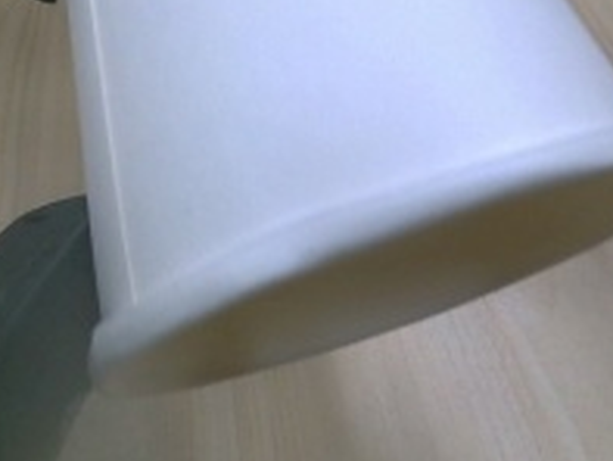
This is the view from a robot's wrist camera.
Determine whether the spot at (605,135) is positioned farther from the camera than the spot at (511,390). Answer in JSON. -> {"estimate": false}
How far from the spot at (122,319) is the spot at (119,437)? I need it in millimeters. Answer in JSON. -> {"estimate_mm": 118}
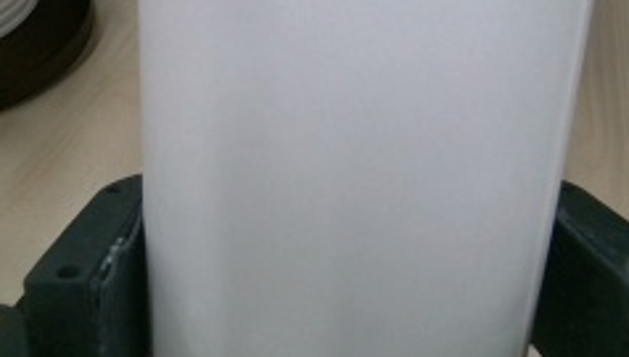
How far from the spot at (355,249) is the spot at (545,88)? I need it in millimeters. Answer in JSON. -> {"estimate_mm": 26}
